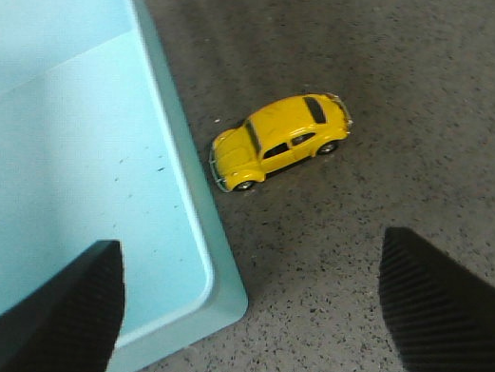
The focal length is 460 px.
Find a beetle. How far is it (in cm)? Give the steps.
Pixel: (281, 141)
Edges: (210, 167), (345, 108)
Apparent size = sqrt((345 - 210)^2 + (167 - 108)^2) = 147 px
Physical size: about 11.5 cm
Distance from the camera = focal length * physical size / apparent size = 460 * 11.5 / 147 = 36.0 cm
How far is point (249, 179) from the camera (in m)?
0.344
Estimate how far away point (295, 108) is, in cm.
33.8
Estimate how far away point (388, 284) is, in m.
0.109
